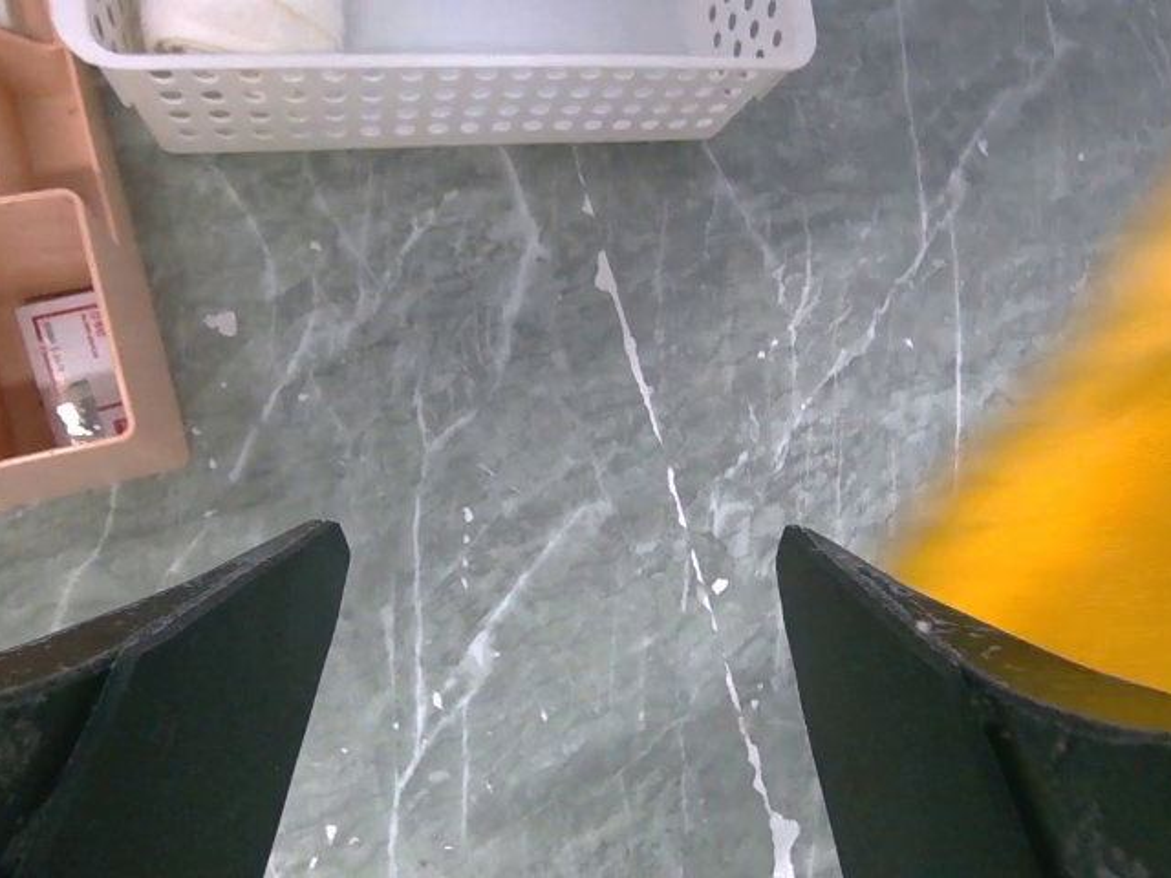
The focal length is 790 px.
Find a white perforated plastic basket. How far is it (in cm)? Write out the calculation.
Position in the image: (557, 72)
Endpoints: (108, 76), (780, 76)
Size in the image = 780 - 108 = 672 px
Actual size ~ 26.8 cm
Depth = focal length * actual size / size in the image = 790 * 26.8 / 672 = 31.5 cm
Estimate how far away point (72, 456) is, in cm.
24.8
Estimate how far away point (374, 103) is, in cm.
32.2
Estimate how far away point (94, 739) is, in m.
0.07
